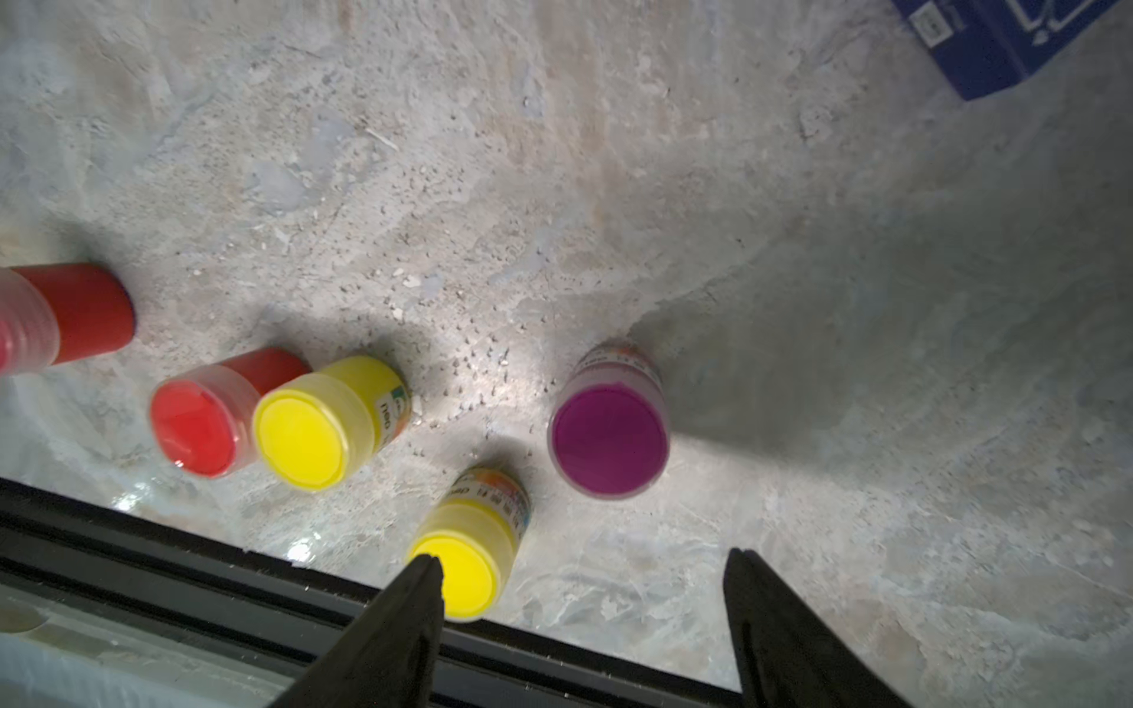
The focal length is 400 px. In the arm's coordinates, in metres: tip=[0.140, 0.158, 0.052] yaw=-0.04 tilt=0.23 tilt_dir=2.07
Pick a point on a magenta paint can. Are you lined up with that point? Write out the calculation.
Magenta paint can: at (608, 431)
Going straight down, the gripper lands at: (590, 459)
Gap right in the image ≈ 0.007 m
Gap up in the image ≈ 0.027 m
Image right, in the arm's axes = (cos(yaw), sin(yaw)) = (cos(-0.04), sin(-0.04)) = (0.999, -0.040)
Image up, in the arm's axes = (-sin(yaw), cos(yaw)) = (0.040, 0.999)
Move = gap right × image right + gap up × image up = 0.007 × (0.999, -0.040) + 0.027 × (0.040, 0.999) = (0.008, 0.027) m
Goal = tip + move = (0.140, 0.158) + (0.008, 0.027) = (0.148, 0.185) m
Distance to move = √(0.008² + 0.027²) = 0.028 m
Lined up (within 0.02 m)? 0.028 ≥ 0.02, so no
